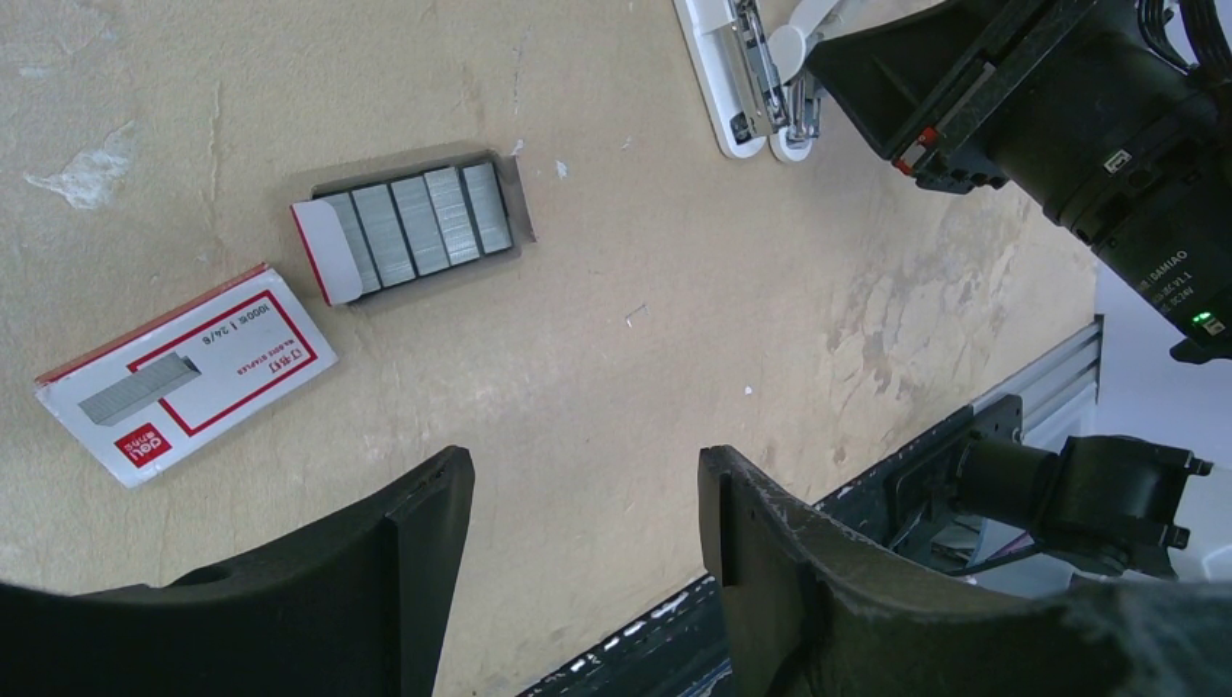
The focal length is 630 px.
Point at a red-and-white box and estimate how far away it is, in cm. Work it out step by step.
Pixel: (147, 398)
Opposite edges: (153, 321), (222, 434)
Size in the image = √((222 − 153)² + (434 − 321)²) = 132 px
Real size ≈ 3.8 cm
Depth = focal length × real size / size in the image = 630 × 3.8 / 132 = 18.1 cm
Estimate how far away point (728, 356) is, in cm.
34.3
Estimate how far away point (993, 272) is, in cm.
51.3
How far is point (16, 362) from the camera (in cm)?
17.4
